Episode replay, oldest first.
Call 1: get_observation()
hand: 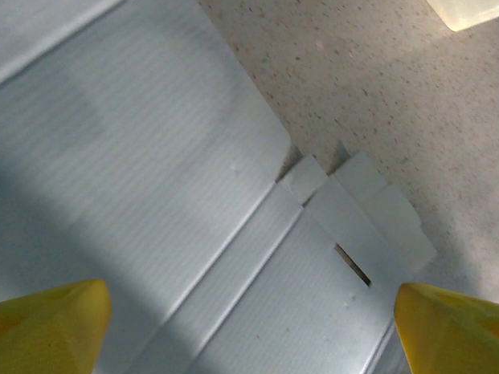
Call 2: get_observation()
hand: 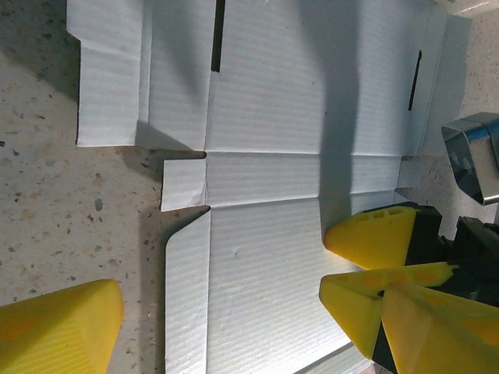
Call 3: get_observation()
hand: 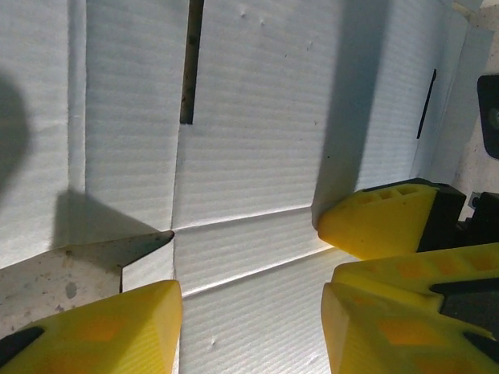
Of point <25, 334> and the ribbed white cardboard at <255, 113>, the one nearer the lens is point <25, 334>.
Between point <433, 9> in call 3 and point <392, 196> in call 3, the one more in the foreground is point <392, 196> in call 3.
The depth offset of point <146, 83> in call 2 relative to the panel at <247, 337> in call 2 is -5.9 cm.
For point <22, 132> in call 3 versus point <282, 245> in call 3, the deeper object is point <282, 245> in call 3.
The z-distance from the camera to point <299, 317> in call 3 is 19.1 cm.
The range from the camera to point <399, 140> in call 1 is 27.7 cm.
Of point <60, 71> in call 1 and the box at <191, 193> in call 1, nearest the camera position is point <60, 71> in call 1.
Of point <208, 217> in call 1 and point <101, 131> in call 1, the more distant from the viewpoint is point <208, 217> in call 1.
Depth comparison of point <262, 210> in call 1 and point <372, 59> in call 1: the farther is point <372, 59> in call 1.
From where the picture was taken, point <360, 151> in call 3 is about 19.2 cm away.
